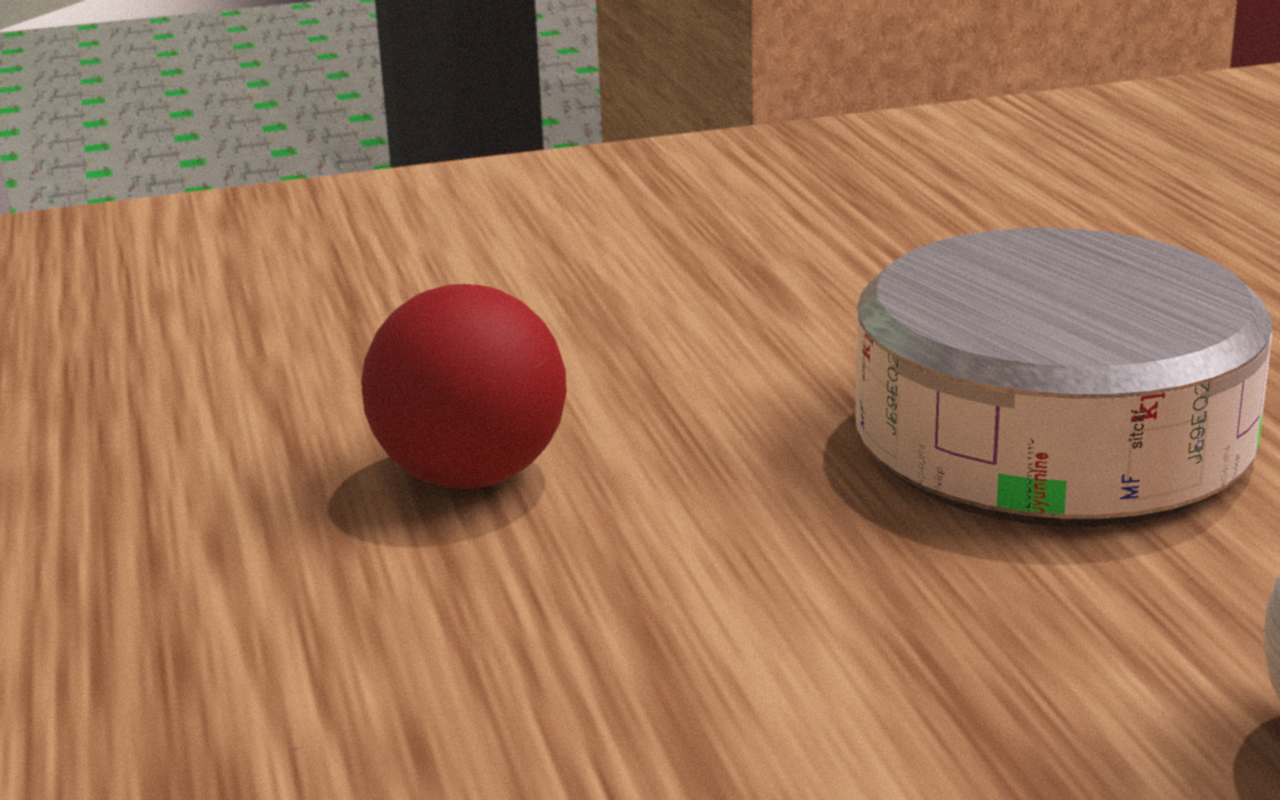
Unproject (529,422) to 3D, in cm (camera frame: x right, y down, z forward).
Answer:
(-2.2, 0.5, 37.9)

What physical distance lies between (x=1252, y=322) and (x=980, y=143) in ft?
0.765

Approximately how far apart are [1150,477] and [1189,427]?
0.48 inches

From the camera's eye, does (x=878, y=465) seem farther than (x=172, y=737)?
Yes

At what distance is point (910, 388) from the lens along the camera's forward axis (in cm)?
37.6

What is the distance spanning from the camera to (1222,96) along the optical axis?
638mm

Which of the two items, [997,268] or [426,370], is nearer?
[426,370]

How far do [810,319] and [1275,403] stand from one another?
11.5 centimetres

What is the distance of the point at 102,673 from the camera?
33.8 centimetres

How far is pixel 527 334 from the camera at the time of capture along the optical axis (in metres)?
0.381

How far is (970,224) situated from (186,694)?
0.285 m

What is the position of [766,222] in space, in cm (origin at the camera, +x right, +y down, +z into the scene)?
(3.6, -5.1, 54.0)

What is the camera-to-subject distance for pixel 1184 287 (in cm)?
39.3

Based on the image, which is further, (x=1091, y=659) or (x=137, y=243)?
(x=137, y=243)

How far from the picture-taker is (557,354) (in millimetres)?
388

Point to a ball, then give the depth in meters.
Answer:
(463, 386), 0.372 meters

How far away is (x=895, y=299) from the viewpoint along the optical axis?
15.46 inches

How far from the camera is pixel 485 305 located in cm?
38.0
